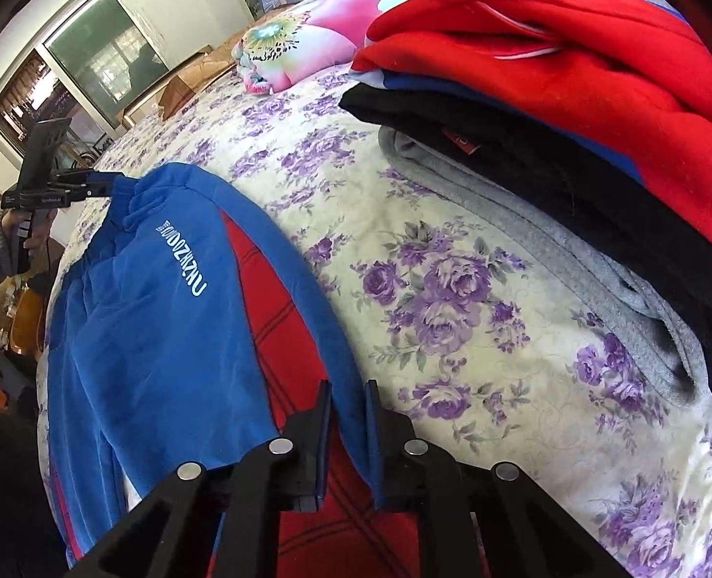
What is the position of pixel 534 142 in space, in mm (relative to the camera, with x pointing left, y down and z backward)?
(-60, -51, -79)

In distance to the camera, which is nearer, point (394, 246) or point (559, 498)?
point (559, 498)

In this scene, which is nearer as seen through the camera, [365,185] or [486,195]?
[486,195]

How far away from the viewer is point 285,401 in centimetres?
11.9

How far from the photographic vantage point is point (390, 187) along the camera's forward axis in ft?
0.57

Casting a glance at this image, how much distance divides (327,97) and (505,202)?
0.24 meters

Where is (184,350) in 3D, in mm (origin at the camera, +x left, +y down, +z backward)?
(103, 35, -156)

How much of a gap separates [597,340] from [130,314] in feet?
0.93

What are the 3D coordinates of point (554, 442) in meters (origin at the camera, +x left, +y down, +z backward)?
(-0.077, 0.057, -0.084)

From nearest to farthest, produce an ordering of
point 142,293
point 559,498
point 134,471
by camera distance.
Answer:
point 559,498, point 134,471, point 142,293

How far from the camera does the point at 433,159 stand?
0.17 meters

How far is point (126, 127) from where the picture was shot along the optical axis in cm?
118.7

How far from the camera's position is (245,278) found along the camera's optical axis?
6.42 inches

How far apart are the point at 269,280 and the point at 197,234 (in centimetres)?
10.0

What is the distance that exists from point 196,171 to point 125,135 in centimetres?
108.9

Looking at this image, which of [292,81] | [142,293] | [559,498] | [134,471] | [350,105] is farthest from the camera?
[292,81]

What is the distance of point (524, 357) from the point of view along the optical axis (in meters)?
0.10

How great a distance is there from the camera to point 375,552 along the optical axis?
7.8cm

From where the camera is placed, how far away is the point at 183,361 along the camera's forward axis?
152mm

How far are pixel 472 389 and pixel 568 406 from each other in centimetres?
4.2

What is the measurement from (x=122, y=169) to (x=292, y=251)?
26.67 inches

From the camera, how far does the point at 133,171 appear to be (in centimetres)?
43.4

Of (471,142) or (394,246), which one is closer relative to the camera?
(471,142)
